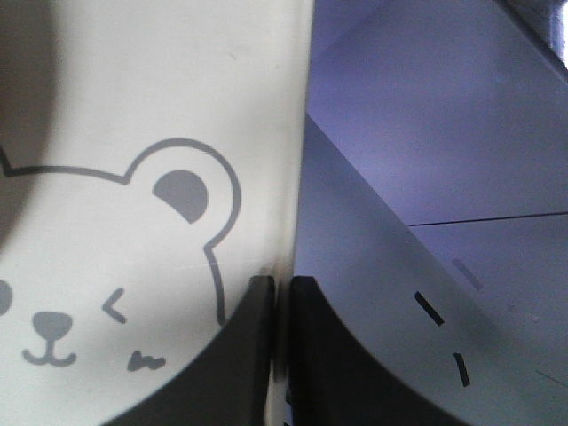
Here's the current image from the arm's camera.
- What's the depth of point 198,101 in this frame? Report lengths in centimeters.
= 14.0
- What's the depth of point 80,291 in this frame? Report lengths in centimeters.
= 13.6
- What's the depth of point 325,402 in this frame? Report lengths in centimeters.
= 6.4
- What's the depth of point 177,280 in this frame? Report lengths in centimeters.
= 13.6
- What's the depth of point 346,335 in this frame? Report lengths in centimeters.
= 8.7
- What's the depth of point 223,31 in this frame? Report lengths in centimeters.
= 14.0
